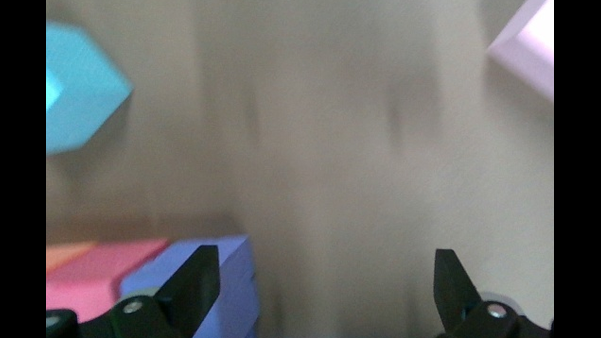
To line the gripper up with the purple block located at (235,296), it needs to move 6.5 cm left.
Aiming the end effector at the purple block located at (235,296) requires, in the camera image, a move down.
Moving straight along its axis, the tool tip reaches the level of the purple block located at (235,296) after 7.0 cm.
